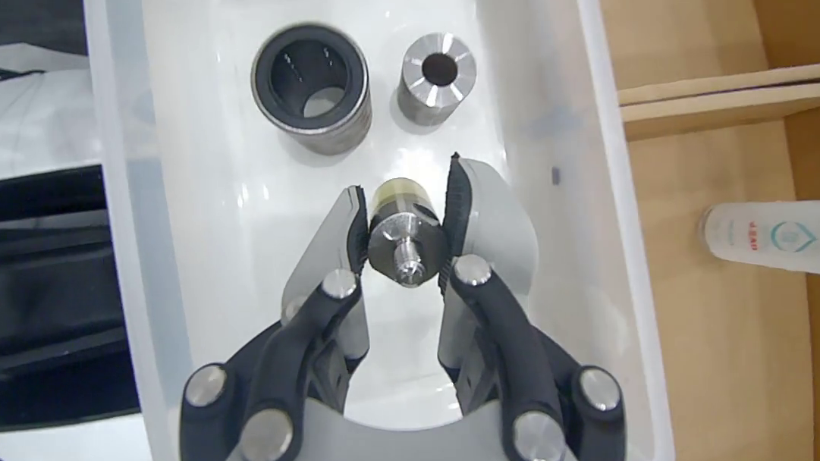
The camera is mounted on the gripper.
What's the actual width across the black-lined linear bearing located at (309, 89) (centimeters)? 5.3 centimeters
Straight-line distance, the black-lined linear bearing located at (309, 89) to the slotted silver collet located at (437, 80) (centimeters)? 7.6 centimeters
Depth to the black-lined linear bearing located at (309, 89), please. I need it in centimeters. 21.2 centimeters
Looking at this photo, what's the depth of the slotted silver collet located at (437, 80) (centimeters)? 19.5 centimeters
